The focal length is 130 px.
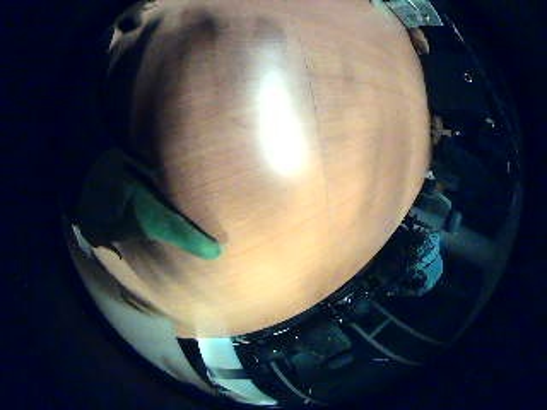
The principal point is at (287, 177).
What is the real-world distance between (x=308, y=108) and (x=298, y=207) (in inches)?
2.78

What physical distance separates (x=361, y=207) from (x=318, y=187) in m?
0.08

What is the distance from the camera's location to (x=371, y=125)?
0.371 feet

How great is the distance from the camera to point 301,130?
3.17 inches

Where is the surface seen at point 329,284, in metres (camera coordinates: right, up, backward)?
(0.064, -0.181, -0.163)

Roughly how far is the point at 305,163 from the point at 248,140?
0.132 feet

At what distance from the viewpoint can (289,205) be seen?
0.295 ft

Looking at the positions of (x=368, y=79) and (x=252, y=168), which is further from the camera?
(x=368, y=79)

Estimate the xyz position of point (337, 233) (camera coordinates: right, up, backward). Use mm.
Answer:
(52, -63, -126)

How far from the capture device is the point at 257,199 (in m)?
0.08

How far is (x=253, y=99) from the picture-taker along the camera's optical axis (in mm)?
63

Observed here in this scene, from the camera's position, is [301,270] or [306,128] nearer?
[306,128]

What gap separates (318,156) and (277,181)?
3.5 cm

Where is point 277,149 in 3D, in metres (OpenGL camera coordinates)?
(-0.007, 0.015, -0.077)

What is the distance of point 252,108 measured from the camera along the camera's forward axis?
6.4 cm

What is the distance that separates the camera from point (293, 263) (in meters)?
0.11

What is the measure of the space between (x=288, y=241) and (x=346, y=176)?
7.6 cm

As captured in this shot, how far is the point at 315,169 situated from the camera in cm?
9.3

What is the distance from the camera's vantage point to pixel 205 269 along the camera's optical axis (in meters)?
0.07

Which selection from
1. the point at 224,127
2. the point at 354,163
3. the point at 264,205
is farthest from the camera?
the point at 354,163

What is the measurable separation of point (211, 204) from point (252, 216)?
27 mm

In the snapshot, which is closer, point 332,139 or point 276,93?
point 276,93

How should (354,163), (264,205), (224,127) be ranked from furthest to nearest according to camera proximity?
(354,163) → (264,205) → (224,127)
